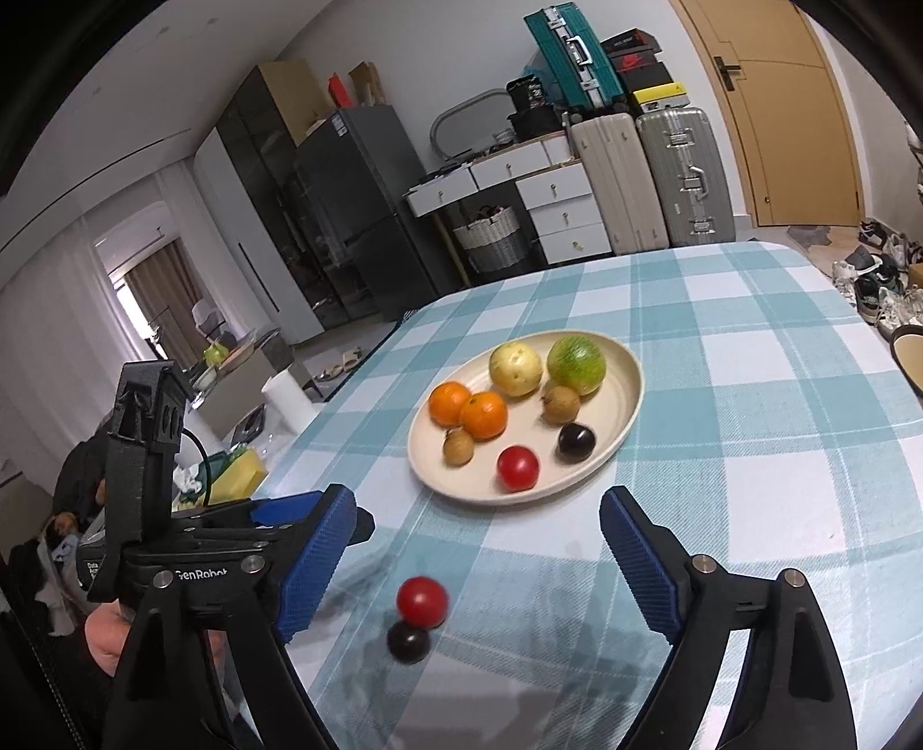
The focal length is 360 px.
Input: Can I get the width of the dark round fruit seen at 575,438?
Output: roughly 25 mm
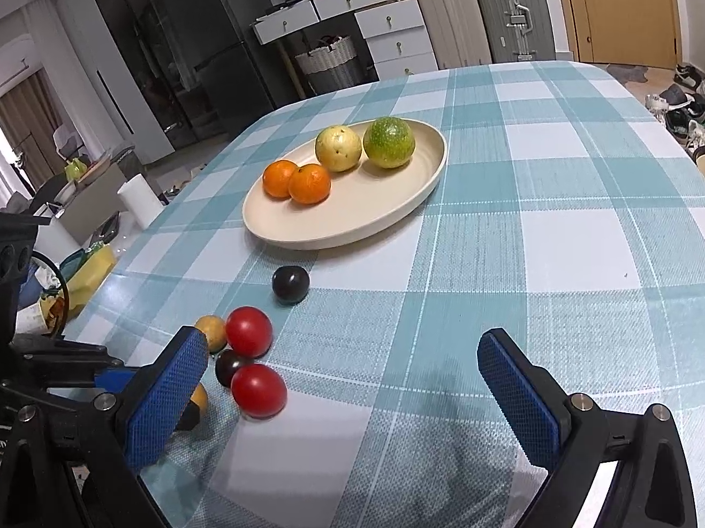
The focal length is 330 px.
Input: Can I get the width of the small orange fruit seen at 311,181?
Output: roughly 38 mm
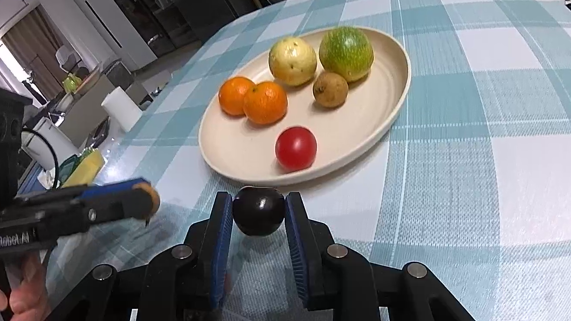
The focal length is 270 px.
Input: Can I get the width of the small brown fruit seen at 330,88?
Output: roughly 28 mm
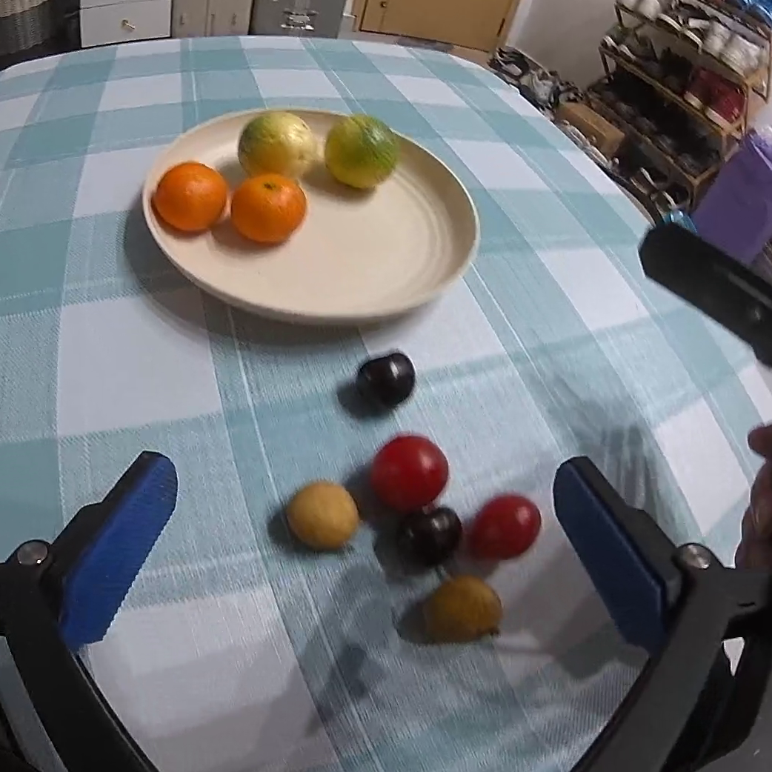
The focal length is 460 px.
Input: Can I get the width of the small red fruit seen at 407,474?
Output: roughly 29 mm
